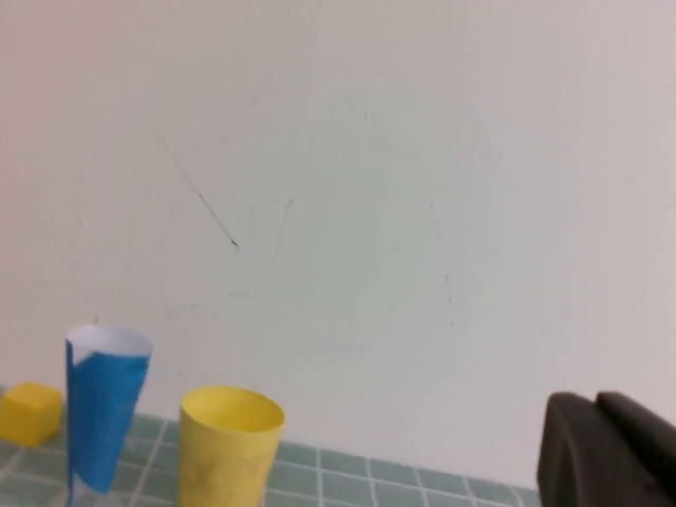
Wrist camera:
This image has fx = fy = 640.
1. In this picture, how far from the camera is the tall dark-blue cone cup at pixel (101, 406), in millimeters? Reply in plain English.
The tall dark-blue cone cup at pixel (101, 406) has a depth from the camera of 435 mm.
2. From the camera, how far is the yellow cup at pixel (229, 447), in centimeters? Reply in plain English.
In this image, the depth of the yellow cup at pixel (229, 447) is roughly 45.0 cm.
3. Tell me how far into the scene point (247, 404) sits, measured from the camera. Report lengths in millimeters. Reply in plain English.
Along the camera's viewing axis, point (247, 404) is 509 mm out.
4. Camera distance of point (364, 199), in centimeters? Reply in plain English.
Along the camera's viewing axis, point (364, 199) is 59.8 cm out.
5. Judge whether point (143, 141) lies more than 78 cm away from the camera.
No.
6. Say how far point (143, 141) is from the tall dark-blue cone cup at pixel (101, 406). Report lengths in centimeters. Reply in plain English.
As the crow flies, point (143, 141) to the tall dark-blue cone cup at pixel (101, 406) is 25.1 cm.
